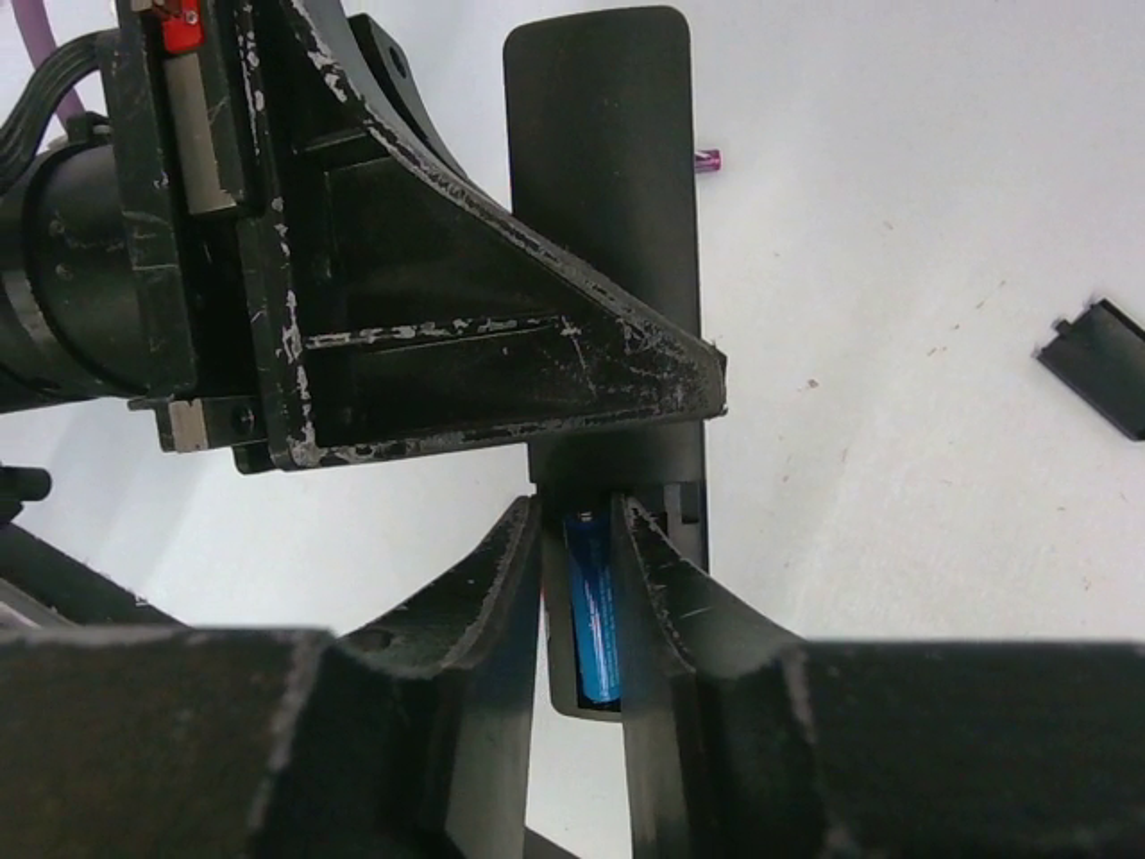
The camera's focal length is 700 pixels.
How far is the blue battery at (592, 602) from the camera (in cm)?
15.4
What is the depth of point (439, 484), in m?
0.367
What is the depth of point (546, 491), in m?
0.157
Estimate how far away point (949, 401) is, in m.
0.330
